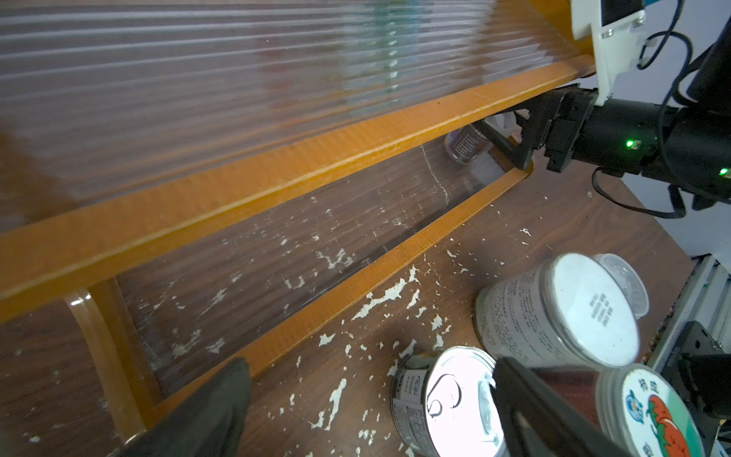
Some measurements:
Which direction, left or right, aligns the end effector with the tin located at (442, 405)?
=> Right, that's it.
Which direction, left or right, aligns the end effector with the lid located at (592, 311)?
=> Right, that's it.
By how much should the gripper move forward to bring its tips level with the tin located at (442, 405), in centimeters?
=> The tin located at (442, 405) is 4.1cm ahead.
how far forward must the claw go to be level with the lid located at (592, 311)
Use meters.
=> Looks like 0.087m.
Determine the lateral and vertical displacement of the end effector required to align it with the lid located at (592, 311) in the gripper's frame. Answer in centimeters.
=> Shift 17.4cm right and 5.8cm down.
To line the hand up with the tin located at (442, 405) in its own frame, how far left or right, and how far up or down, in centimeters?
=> Move the gripper 5.0cm right and 9.2cm down.
